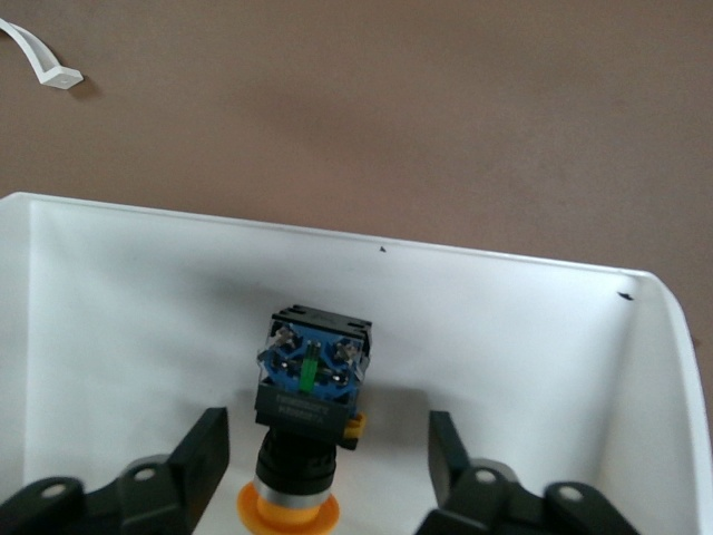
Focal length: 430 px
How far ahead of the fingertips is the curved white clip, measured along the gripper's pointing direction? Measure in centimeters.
~23.4 cm.

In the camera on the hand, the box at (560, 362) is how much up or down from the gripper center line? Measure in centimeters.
Up 2.3 cm.

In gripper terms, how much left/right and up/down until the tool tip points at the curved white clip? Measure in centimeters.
Left 25.4 cm and up 20.4 cm.

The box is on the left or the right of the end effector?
Right.

